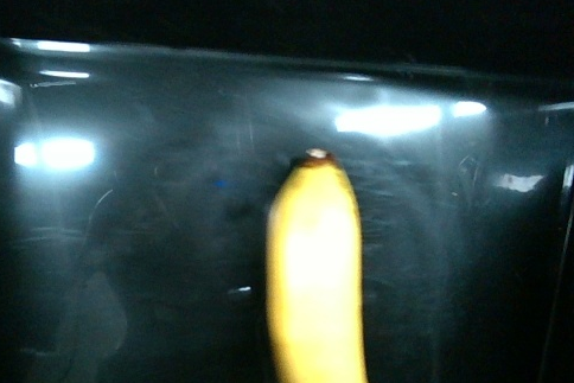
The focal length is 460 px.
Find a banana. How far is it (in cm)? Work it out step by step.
Location: (314, 224)
Opposite edges: (270, 333), (360, 316)
Size in pixels = √((360 - 270)² + (333 - 316)²) = 92 px
Real size ≈ 3.7 cm
Distance = focal length × real size / size in pixels = 460 × 3.7 / 92 = 18.5 cm
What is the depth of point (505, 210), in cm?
21.1
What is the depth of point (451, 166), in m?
0.208
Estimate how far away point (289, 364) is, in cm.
18.5
